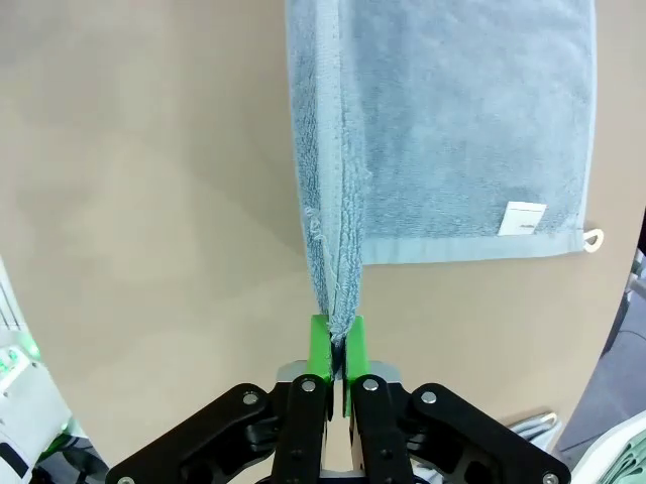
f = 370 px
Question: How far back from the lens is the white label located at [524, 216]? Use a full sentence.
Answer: The white label located at [524, 216] appears at a camera distance of 247 mm.

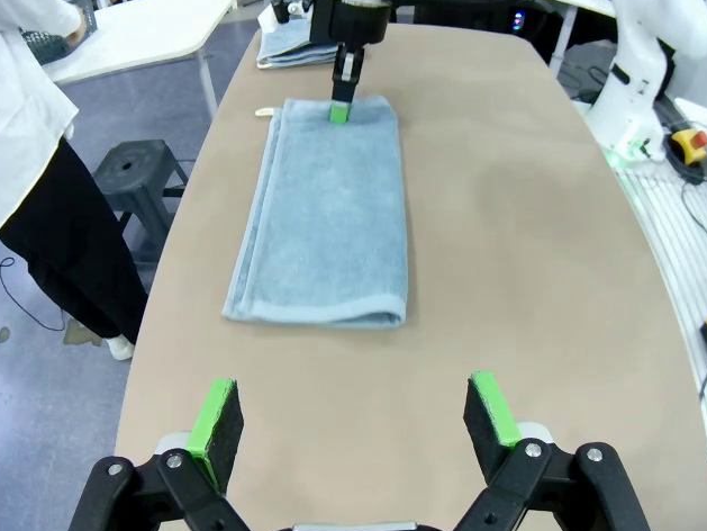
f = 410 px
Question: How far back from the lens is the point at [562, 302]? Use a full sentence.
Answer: The point at [562, 302] appears at a camera distance of 388 mm.

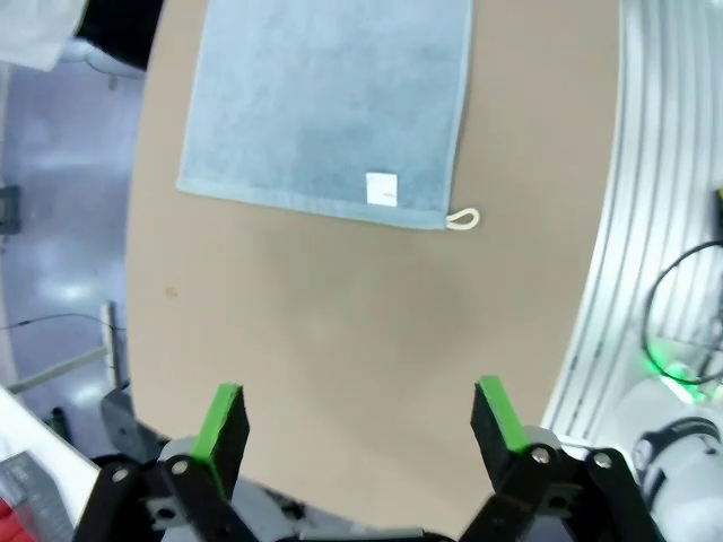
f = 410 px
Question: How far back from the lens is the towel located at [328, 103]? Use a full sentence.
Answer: The towel located at [328, 103] appears at a camera distance of 412 mm.

